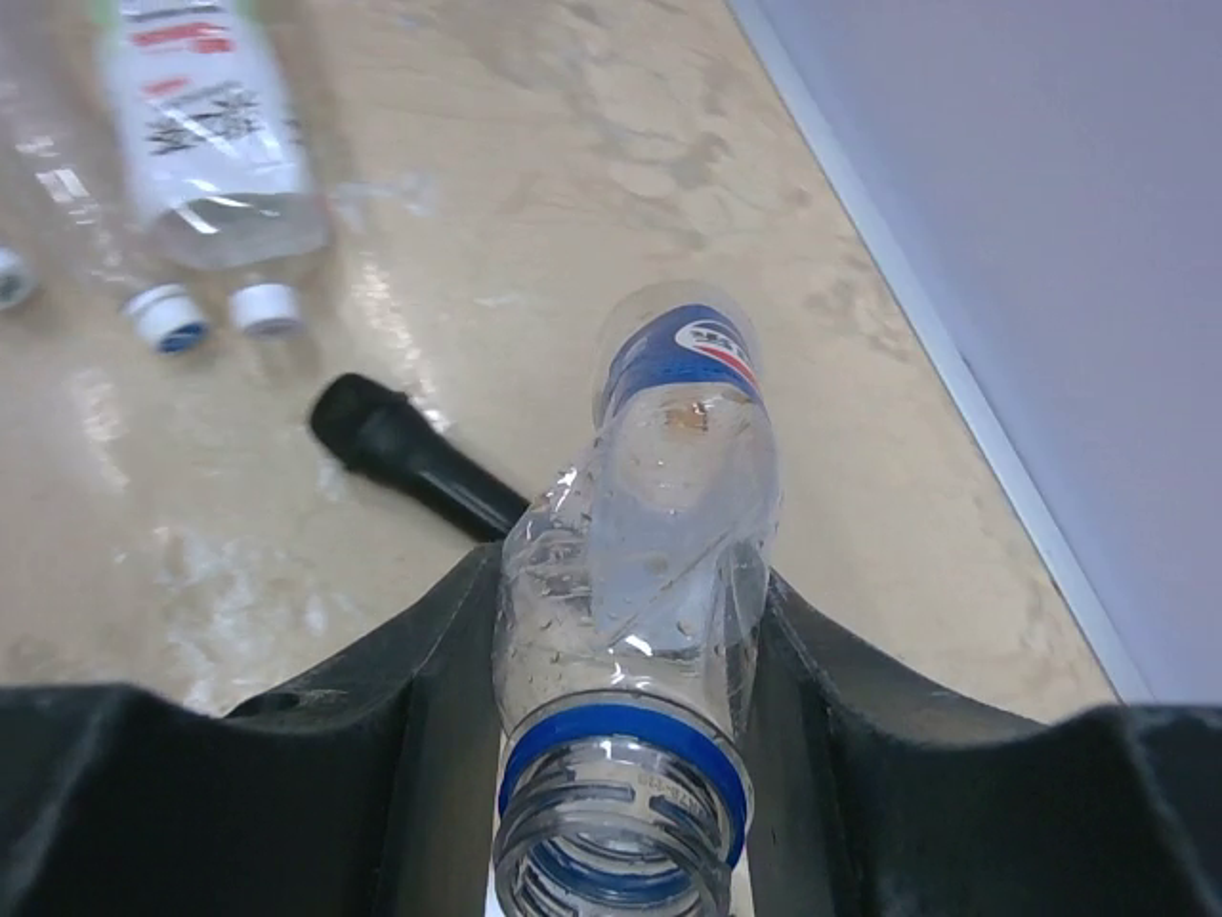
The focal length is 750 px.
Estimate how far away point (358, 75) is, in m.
0.442
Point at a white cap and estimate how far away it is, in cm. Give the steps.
Location: (167, 316)
Endpoints: (142, 336), (193, 302)
Size in the image = √((193 − 142)² + (336 − 302)²) = 61 px
Actual size ≈ 2.9 cm
Depth = focal length × actual size / size in the image = 750 × 2.9 / 61 = 35.7 cm
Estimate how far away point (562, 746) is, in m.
0.102
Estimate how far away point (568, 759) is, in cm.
10.0
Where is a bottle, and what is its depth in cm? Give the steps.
Location: (634, 568)
Endpoints: (501, 588), (762, 612)
Size in the image = √((762 − 501)² + (612 − 588)²) = 262 px
Actual size ≈ 4.4 cm
Depth = focal length × actual size / size in the image = 750 × 4.4 / 262 = 12.6 cm
